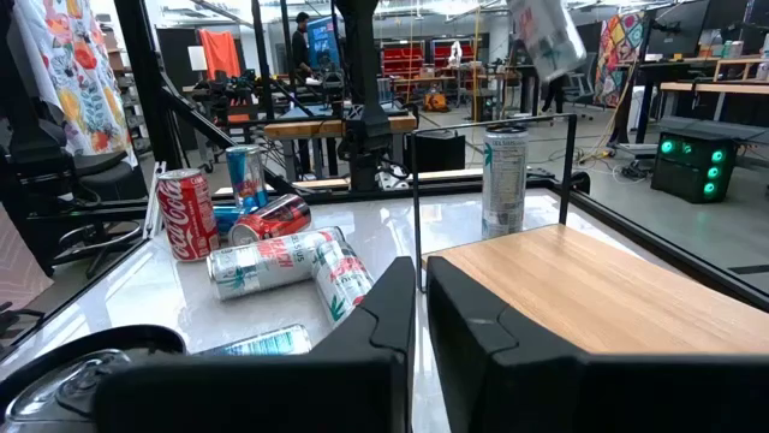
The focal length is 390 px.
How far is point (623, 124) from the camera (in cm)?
376.6
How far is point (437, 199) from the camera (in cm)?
73.0
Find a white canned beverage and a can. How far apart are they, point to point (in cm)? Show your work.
White canned beverage: pixel (257, 266), depth ≈ 42.0 cm
Can: pixel (183, 184), depth ≈ 51.0 cm
Difference across the image ≈ 16.0 cm
Depth difference = 51.0 - 42.0 = 9.0 cm
Straight-line distance = sqrt(difference across the image^2 + depth difference^2) = sqrt(16.0^2 + 9.0^2) = 18.4 cm
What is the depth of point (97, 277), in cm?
51.6
